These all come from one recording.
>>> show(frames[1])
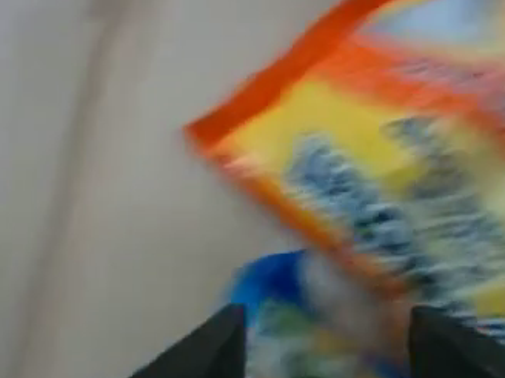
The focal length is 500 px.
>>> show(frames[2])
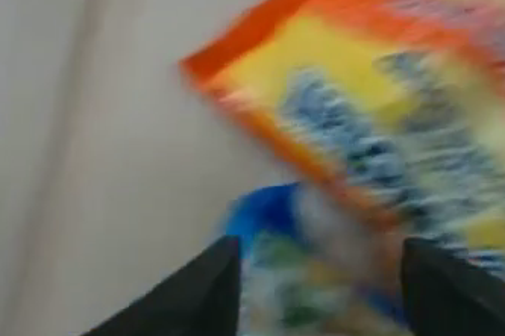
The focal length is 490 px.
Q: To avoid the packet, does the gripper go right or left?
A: Left
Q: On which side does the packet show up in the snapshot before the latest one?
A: Right
